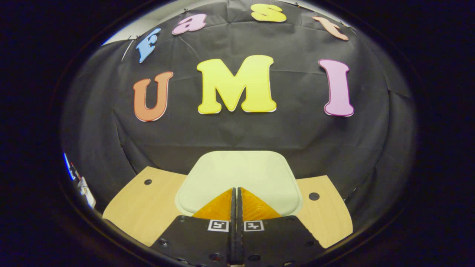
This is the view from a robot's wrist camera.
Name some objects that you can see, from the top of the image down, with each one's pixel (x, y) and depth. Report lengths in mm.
- yellow letter M: [252, 75], 435 mm
- pale green mat: [267, 175], 219 mm

